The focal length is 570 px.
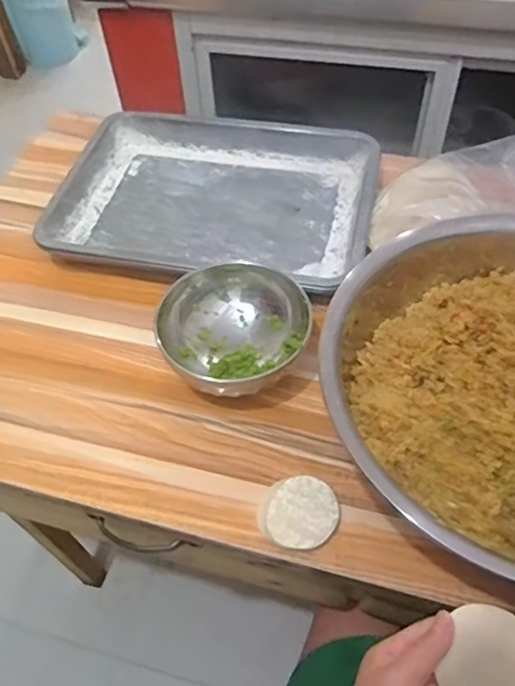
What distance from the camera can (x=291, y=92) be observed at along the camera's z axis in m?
1.173

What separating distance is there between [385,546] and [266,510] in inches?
4.24

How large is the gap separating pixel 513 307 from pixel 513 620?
295mm

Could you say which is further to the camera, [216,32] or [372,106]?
[372,106]

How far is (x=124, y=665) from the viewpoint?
1.039 m

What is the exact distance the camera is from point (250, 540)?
0.495m

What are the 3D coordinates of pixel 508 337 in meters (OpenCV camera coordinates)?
(0.232, -0.005, 0.533)

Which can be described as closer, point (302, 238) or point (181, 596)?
point (302, 238)

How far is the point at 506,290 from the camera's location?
22.15 inches

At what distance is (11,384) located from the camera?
2.010 ft

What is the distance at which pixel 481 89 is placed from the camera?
3.945ft

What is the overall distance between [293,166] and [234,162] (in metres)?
0.084

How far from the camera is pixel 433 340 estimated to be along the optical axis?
54.1 cm

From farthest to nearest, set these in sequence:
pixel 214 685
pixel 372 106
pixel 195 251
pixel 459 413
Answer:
pixel 372 106
pixel 214 685
pixel 195 251
pixel 459 413

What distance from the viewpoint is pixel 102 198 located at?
2.601ft

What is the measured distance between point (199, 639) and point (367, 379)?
78.3cm

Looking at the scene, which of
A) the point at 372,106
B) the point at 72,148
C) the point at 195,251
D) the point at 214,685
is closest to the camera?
the point at 195,251

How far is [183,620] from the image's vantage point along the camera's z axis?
107.8 cm

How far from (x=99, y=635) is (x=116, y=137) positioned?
2.946ft

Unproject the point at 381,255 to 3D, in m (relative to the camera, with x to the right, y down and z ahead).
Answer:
(0.116, -0.081, 0.541)

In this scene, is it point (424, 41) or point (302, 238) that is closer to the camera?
point (302, 238)

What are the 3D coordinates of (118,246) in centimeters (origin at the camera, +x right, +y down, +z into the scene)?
(-17.3, -12.0, 71.8)

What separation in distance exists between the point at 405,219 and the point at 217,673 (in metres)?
0.879
